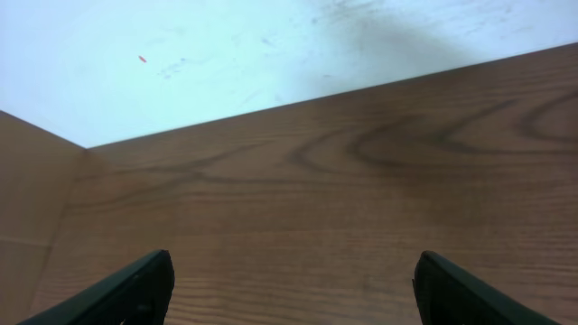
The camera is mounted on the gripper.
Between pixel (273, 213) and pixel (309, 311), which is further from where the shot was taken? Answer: Pixel (273, 213)
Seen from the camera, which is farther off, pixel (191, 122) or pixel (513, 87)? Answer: Pixel (191, 122)
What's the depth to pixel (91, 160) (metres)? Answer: 0.640 meters
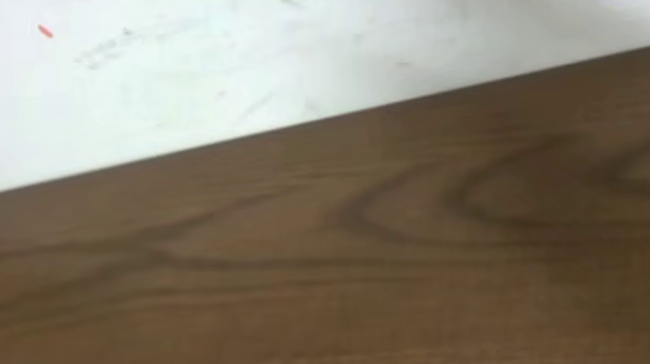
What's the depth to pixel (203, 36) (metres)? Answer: 0.443 meters
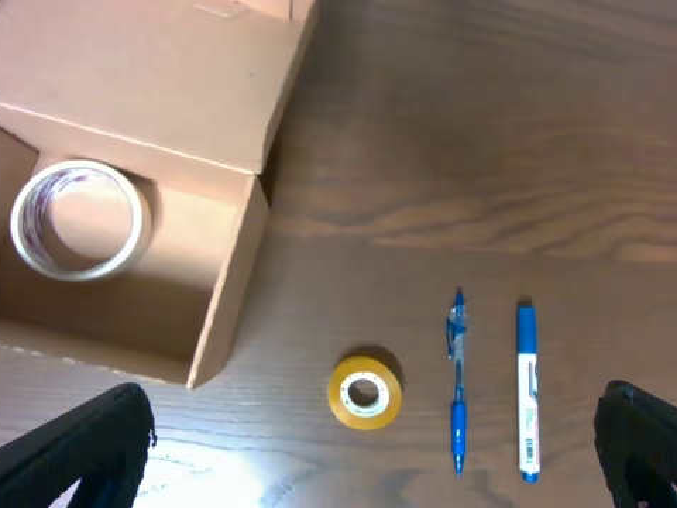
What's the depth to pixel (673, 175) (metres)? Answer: 0.407 meters
